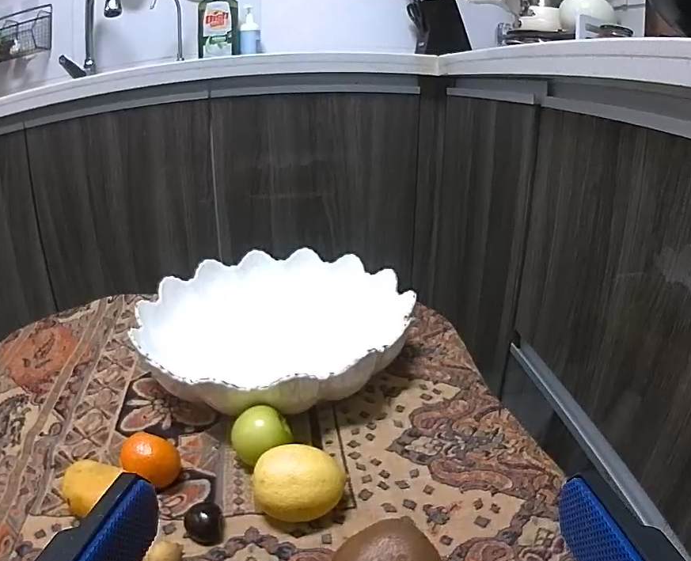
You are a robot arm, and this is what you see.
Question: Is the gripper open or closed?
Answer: The gripper is open.

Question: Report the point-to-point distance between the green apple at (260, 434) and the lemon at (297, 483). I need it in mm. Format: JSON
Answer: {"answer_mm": 66}

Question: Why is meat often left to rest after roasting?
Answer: Resting lets the juices settle back through the meat, so less is lost when it is cut.

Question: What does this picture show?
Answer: It shows a white scalloped bowl and several pieces of fruit on a patterned tablecloth in a kitchen, with blue gripper pads at the lower edge.

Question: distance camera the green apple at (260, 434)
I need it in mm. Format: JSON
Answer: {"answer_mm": 344}

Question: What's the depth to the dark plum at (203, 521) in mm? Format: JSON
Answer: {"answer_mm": 284}

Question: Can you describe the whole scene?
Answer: A table covered with a patterned cloth holds an empty white bowl with a wavy rim, and assorted fruit lies in front of it. Behind the table are dark wood-grain cabinets under a pale countertop. A faucet, bottles and other kitchen items stand along the counter.

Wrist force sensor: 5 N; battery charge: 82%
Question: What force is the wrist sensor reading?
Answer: 5 N

